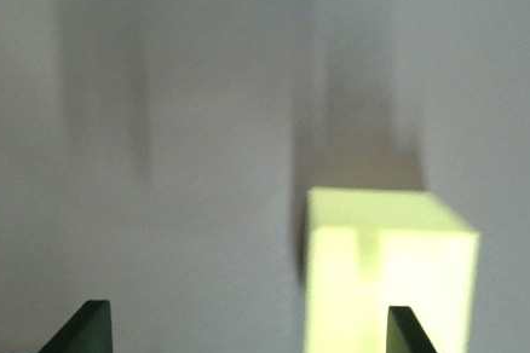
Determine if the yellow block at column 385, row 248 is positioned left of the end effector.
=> no
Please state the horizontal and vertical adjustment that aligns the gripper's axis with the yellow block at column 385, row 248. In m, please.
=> 0.049 metres right / 0.026 metres up
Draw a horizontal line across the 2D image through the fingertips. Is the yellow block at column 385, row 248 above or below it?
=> above
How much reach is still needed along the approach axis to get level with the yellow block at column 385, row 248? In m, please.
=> ~0.011 metres
